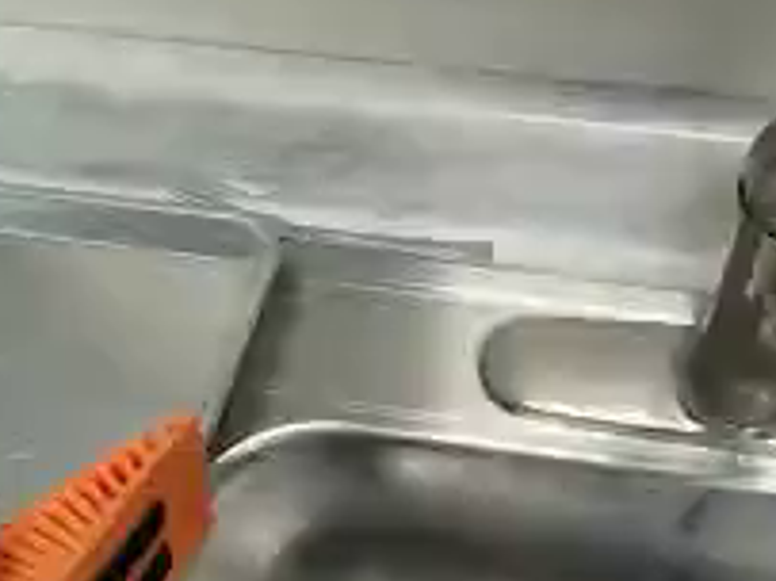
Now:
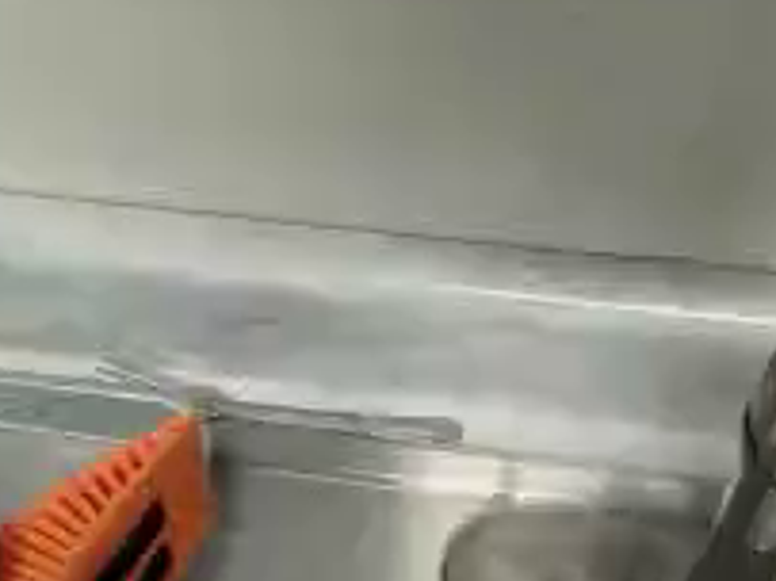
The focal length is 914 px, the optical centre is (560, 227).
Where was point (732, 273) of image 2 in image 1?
[736, 102]
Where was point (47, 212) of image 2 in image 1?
[137, 49]
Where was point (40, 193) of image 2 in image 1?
[130, 32]
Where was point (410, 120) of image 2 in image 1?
out of view
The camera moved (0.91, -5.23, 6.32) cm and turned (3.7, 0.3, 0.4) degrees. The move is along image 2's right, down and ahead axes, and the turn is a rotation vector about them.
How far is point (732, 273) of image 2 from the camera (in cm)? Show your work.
In image 1: (736, 102)
Lens distortion: small
Corrected for the turn = (736, 102) rotated by (-3.7, -0.3, -0.4) degrees = (729, 161)
Parallax in y = 161 - 273 = -112 px
Pixels from centre = 161 - 227 = -66 px
Depth = (focal length * move down - pixels from centre * move ahead) / parallax = (914 * (-5.23) - (-66) * 6.32) / (-112) = (-4780.22 - (-417.12)) / (-112) = -4363.1 / (-112) = 39.0 cm
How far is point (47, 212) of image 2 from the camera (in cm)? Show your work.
In image 1: (137, 49)
Lens distortion: small
Corrected for the turn = (137, 49) rotated by (-3.7, -0.3, -0.4) degrees = (135, 112)
Parallax in y = 112 - 212 = -100 px
Pixels from centre = 112 - 227 = -115 px
Depth = (focal length * move down - pixels from centre * move ahead) / parallax = (914 * (-5.23) - (-115) * 6.32) / (-100) = (-4780.22 - (-726.8)) / (-100) = -4053.42 / (-100) = 40.5 cm
